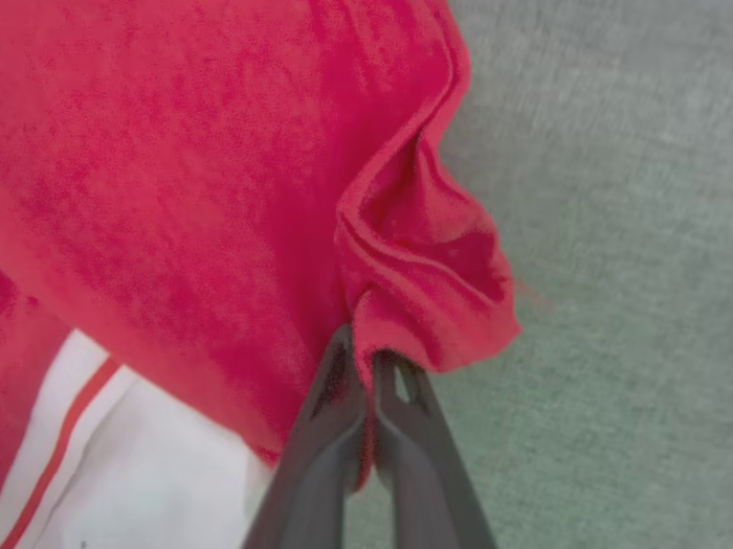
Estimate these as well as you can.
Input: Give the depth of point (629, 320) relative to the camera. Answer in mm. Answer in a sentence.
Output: I'd say 113 mm.
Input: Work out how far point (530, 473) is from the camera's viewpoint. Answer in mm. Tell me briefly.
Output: 123 mm from the camera.
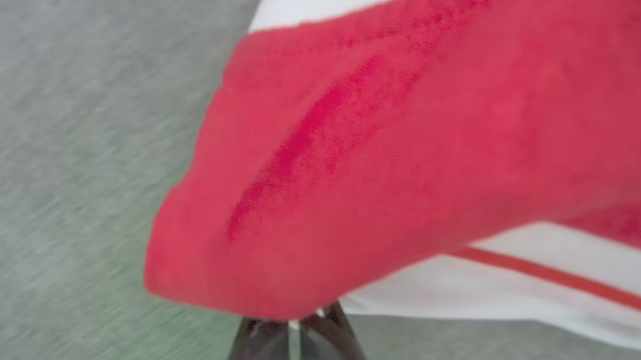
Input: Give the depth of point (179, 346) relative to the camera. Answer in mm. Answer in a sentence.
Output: I'd say 99 mm.
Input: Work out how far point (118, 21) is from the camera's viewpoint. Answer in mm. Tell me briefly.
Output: 100 mm from the camera.
